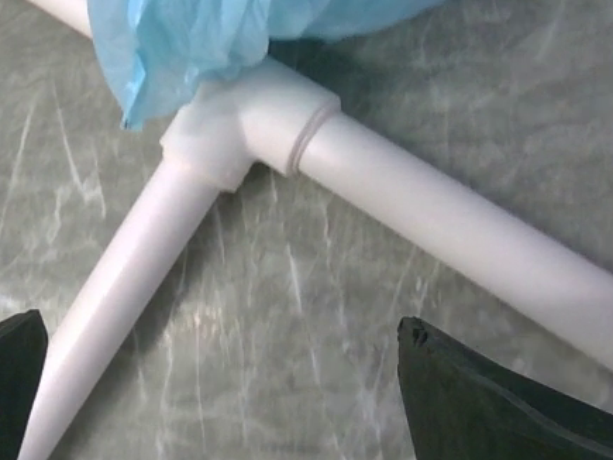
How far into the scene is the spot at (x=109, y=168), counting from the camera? Somewhere near 26.0cm.
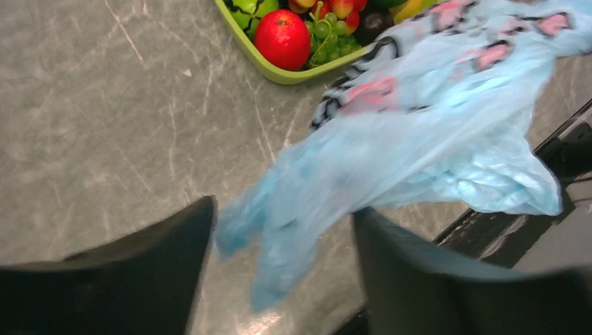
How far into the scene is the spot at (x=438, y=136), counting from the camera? Somewhere near 12.7cm.
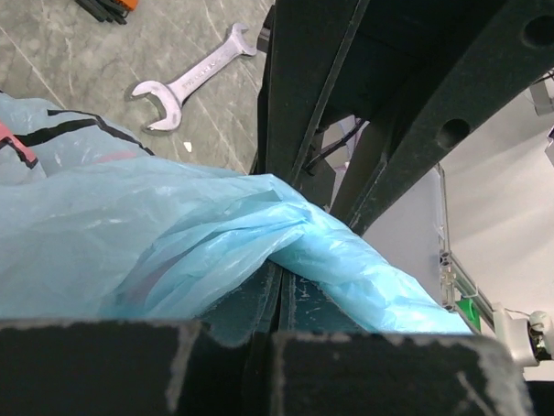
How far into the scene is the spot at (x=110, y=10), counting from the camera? Somewhere near 33.7cm.
